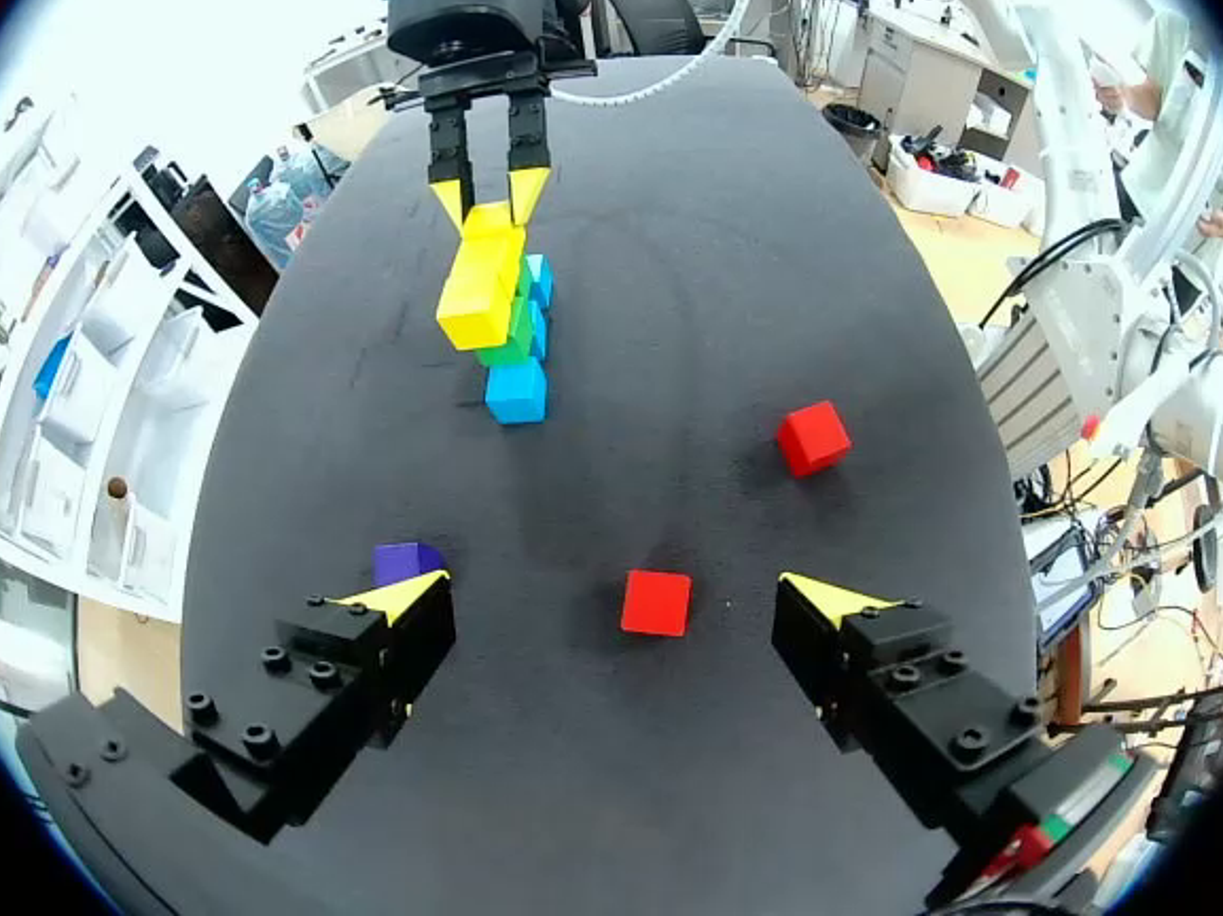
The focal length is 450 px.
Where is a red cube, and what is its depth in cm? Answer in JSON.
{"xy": [814, 439], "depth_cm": 22.6}
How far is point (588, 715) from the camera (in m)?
0.20
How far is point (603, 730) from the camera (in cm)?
19.4
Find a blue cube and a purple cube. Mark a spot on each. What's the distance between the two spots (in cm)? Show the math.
Blue cube: pixel (518, 386), depth ≈ 26.0 cm
Purple cube: pixel (405, 560), depth ≈ 21.8 cm
Gap across the image ≈ 11.3 cm
Depth gap = 26.0 - 21.8 = 4.2 cm
Straight-line distance = √(gap across the image² + depth gap²) = √(11.3² + 4.2²) = 12.1 cm
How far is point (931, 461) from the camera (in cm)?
24.0
